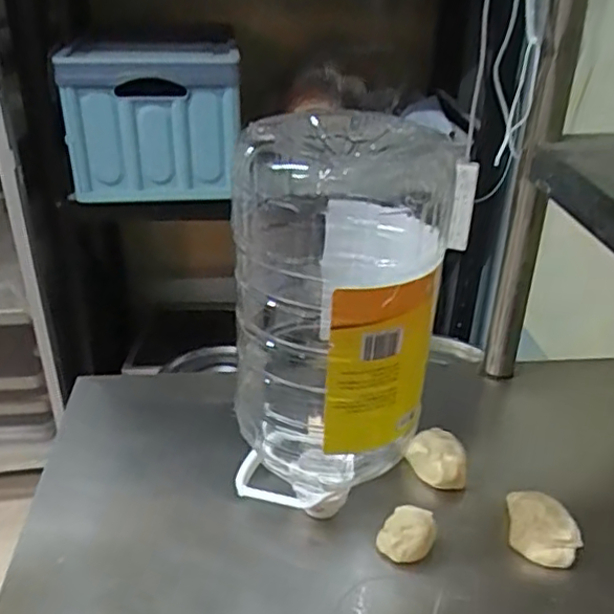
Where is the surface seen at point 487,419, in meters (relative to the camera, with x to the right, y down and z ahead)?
(0.200, 0.125, 0.724)

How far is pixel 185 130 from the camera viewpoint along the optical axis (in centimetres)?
150.7

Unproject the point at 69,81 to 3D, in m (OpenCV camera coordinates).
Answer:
(-0.523, -0.498, 1.443)

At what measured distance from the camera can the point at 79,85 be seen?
1472 mm

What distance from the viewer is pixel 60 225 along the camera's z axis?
1.56 metres

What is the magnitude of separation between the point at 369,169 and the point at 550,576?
14.93 inches

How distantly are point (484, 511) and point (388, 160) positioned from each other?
1.188 feet

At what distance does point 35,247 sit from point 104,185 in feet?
0.68

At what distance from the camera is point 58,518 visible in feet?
2.05

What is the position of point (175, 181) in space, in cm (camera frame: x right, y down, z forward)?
(-30.9, -29.5, 154.0)

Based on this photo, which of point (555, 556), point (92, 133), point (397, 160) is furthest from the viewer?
point (92, 133)

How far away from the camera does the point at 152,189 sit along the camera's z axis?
59.92 inches

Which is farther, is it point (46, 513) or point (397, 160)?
point (46, 513)

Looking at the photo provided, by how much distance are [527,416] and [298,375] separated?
1.248ft

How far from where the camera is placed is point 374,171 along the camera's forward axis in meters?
0.47

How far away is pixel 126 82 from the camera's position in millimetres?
1522

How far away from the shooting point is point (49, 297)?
1.52 m

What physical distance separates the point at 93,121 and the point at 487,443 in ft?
3.83

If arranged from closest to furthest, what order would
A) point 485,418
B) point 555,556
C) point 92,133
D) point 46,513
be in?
point 555,556
point 46,513
point 485,418
point 92,133

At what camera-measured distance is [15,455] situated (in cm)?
170.5

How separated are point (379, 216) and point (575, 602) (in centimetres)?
35.5

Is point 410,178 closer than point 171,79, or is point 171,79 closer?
point 410,178
